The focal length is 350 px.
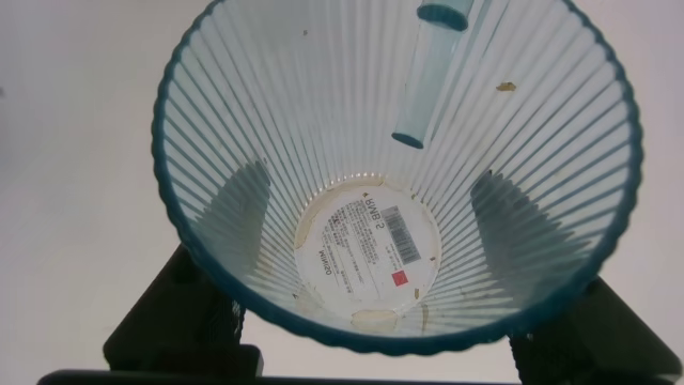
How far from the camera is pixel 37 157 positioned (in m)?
0.270

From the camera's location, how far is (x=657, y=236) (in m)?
0.252

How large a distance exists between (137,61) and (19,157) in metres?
0.135

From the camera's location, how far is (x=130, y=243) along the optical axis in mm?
280

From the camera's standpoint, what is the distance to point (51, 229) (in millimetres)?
290

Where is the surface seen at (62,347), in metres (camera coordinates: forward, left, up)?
(0.290, 0.235, -0.128)

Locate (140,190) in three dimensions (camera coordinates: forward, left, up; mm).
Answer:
(273, 158, 4)

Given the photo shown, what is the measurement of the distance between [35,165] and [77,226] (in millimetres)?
56

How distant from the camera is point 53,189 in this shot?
0.281 metres

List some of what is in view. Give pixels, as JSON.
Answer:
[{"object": "ribbed teal cup", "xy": [395, 171]}]

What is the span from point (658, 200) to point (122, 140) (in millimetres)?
399

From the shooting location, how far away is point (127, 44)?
0.230 m

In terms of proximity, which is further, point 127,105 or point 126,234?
point 126,234

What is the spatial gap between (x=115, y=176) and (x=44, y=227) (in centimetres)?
8.6

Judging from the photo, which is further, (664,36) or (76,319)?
(76,319)

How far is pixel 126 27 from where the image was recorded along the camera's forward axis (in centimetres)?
22.5

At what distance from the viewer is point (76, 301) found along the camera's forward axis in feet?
0.955
